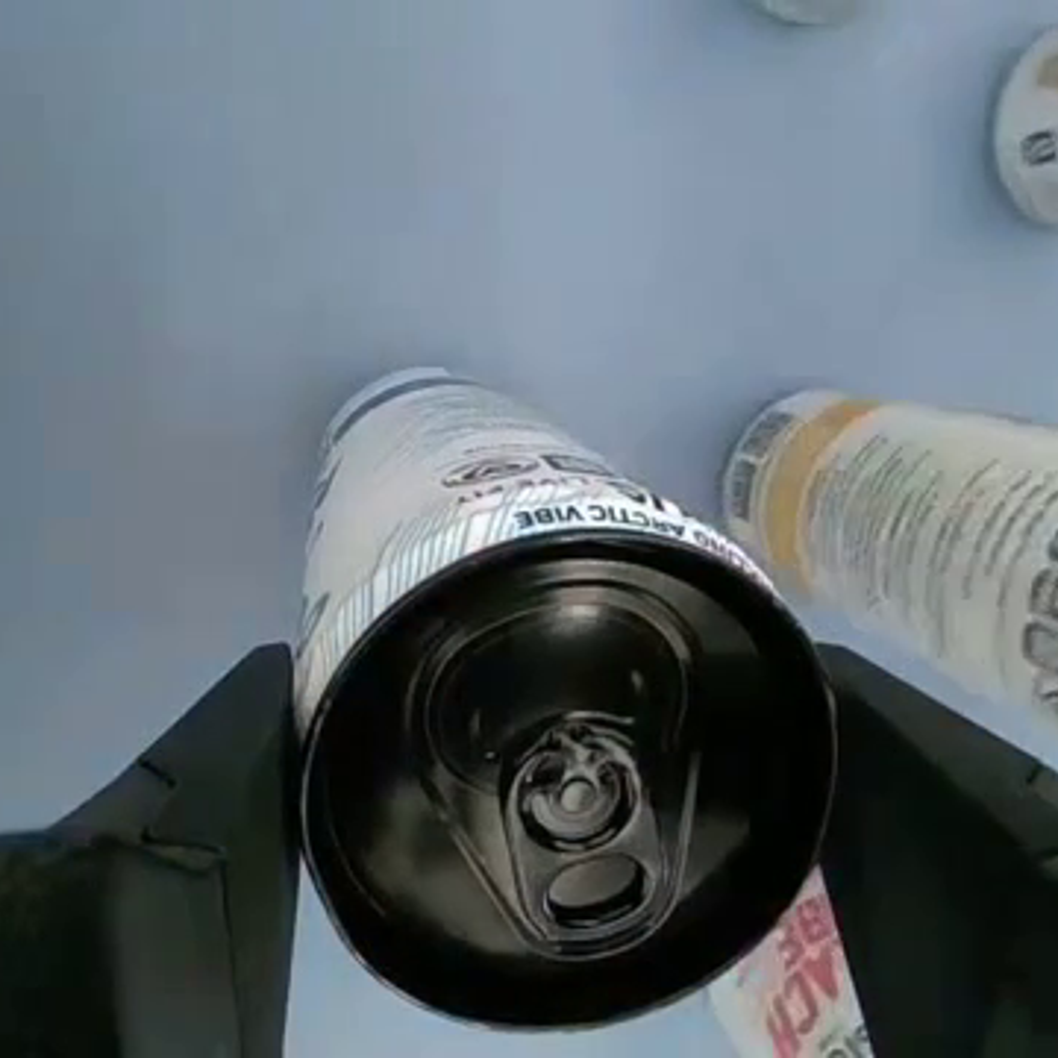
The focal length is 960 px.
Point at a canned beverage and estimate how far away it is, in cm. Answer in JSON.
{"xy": [568, 703], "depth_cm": 8.9}
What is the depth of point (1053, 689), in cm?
15.2
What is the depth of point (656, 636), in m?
0.089
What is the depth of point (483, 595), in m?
0.086
